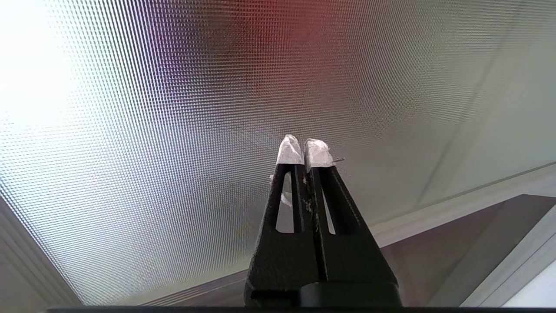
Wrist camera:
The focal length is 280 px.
sensor-to-spot at pixel (361, 65) distance: 31.7 centimetres
